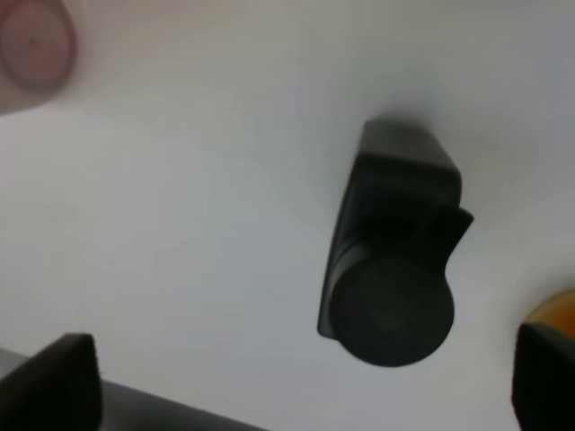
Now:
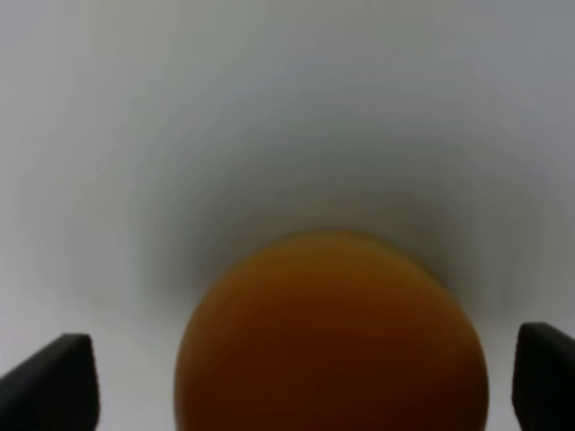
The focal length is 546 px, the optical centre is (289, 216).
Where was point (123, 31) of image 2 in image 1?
[532, 165]
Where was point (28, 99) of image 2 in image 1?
[470, 177]
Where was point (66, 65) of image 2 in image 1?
[497, 170]
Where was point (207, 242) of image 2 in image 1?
[517, 274]
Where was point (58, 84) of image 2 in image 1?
[489, 176]
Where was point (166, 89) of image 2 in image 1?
[537, 196]
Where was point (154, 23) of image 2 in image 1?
[548, 167]
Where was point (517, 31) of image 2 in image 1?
out of view
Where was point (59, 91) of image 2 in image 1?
[487, 179]
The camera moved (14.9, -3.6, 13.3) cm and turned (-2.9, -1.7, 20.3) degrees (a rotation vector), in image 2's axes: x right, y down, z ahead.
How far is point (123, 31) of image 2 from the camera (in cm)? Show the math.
Match in image 1: (532, 165)
Lens distortion: small
With the camera's turn undone = (532, 165) rotated by (2.9, 1.7, -20.3) degrees = (515, 51)
Disparity in x = 515 - 123 = 392 px
Pixels from centre = 515 - 289 = 226 px
Depth = (focal length × move right - pixels from centre × move ahead) / disparity = (546 × 14.9 - 226 × 13.3) / 392 = (8135.4 - 3005.8) / 392 = 5129.6 / 392 = 13.1 cm
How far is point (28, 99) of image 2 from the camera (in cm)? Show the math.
Match in image 1: (470, 177)
Lens distortion: small
With the camera's turn undone = (470, 177) rotated by (2.9, 1.7, -20.3) degrees = (459, 85)
Disparity in x = 459 - 28 = 431 px
Pixels from centre = 459 - 289 = 170 px
Depth = (focal length × move right - pixels from centre × move ahead) / disparity = (546 × 14.9 - 170 × 13.3) / 431 = (8135.4 - 2261) / 431 = 5874.4 / 431 = 13.6 cm
